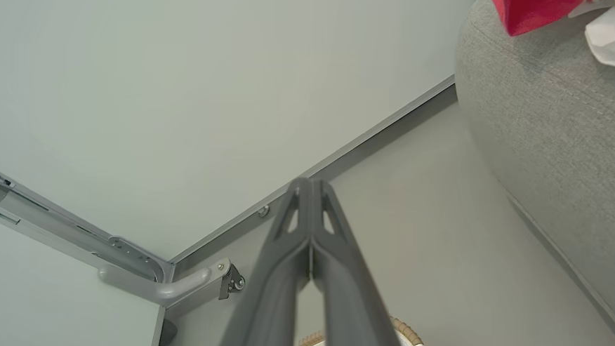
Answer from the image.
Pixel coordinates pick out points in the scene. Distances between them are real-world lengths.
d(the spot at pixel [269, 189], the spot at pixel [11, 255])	20.0 in
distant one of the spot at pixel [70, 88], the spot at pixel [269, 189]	the spot at pixel [269, 189]
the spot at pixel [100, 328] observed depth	26.3 in
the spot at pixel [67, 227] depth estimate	29.9 in
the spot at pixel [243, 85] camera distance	25.1 in
